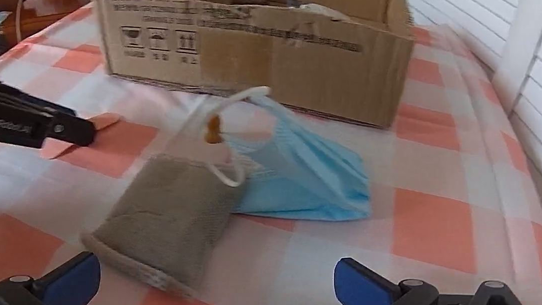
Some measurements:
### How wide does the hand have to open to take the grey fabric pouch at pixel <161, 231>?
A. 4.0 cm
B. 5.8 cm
B

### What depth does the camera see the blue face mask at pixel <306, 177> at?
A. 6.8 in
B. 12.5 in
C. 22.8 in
A

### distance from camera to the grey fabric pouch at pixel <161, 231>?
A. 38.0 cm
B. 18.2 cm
B

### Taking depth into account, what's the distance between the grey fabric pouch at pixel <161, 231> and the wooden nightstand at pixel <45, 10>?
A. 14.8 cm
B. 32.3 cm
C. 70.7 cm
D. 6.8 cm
C

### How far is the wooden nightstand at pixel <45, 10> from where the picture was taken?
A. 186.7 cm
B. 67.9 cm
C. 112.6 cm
B

